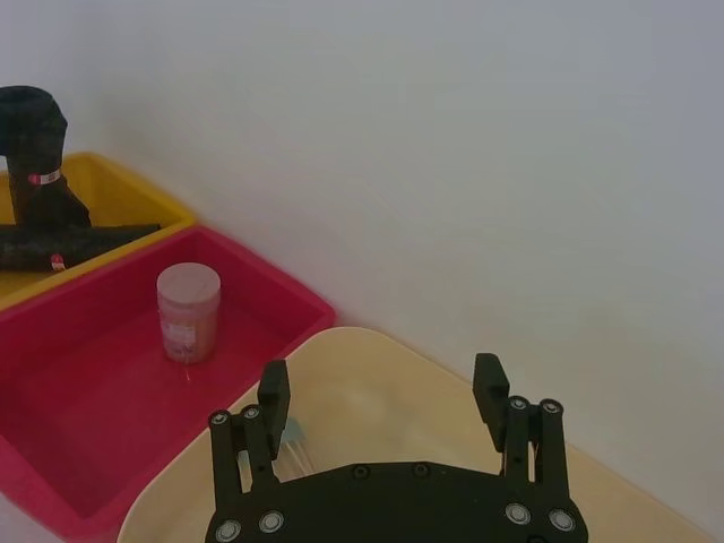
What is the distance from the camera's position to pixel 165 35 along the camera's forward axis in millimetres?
397

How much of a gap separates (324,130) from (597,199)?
20.2 centimetres

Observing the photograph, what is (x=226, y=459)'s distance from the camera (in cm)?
13.1

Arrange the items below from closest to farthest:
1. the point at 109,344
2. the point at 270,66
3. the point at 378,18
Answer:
the point at 378,18, the point at 270,66, the point at 109,344

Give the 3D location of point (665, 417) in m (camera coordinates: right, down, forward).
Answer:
(0.198, 0.096, 0.289)

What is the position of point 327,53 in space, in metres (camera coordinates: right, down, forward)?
(-0.026, -0.157, 0.319)

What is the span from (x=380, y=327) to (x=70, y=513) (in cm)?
25.1

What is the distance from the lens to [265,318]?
1.442 feet

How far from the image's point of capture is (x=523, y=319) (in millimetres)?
320

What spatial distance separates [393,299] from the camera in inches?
14.96

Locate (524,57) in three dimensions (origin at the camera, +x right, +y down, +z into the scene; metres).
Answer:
(0.091, -0.122, 0.250)

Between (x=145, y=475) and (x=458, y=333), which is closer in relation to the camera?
(x=145, y=475)

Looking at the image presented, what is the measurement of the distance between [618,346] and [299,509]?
259 mm

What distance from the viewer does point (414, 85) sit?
0.963 ft

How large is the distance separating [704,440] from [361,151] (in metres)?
0.301

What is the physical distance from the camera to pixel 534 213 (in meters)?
0.284

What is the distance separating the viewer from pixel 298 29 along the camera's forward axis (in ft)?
1.062

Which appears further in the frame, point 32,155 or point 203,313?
point 32,155

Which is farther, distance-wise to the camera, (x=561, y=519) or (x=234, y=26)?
(x=234, y=26)

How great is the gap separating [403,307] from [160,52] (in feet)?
1.066

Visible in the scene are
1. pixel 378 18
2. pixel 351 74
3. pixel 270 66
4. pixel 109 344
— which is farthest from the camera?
pixel 109 344

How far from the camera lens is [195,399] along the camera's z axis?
37.2cm
